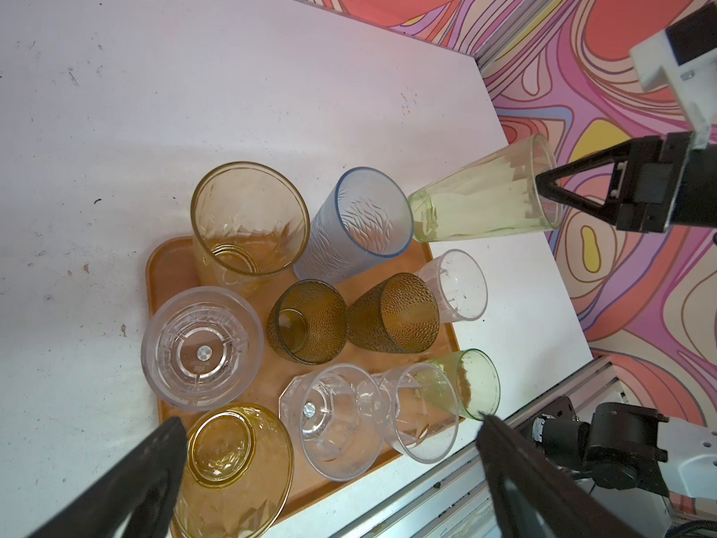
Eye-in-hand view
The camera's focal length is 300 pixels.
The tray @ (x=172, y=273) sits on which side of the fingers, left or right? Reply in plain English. I'm going with left.
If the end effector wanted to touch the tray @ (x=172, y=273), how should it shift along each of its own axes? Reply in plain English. Move 15.9 centimeters to the left, 5.9 centimeters down and 21.1 centimeters forward.
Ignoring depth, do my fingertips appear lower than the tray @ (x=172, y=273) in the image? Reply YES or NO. YES.
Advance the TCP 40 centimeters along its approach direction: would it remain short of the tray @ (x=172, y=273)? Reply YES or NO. NO
